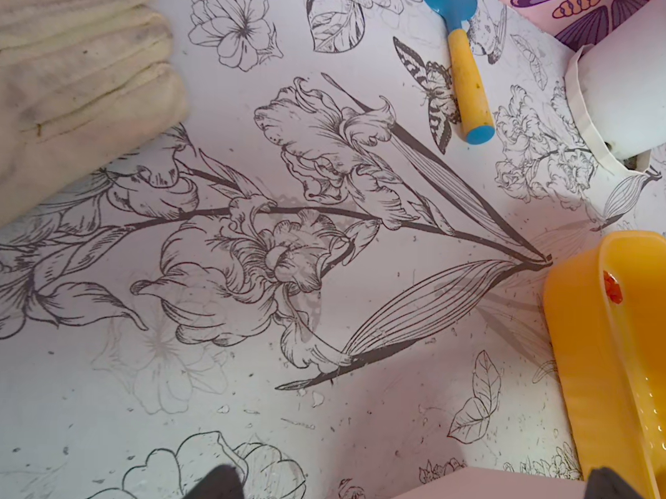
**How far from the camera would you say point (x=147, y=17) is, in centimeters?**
Approx. 24.0 cm.

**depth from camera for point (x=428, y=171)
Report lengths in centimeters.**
Approx. 32.0 cm.

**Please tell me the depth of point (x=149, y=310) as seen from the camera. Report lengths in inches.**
Approx. 8.5 in.

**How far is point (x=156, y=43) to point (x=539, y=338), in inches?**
Approx. 12.6 in.

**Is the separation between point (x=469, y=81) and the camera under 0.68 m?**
Yes.

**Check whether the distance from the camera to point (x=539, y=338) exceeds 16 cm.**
Yes.

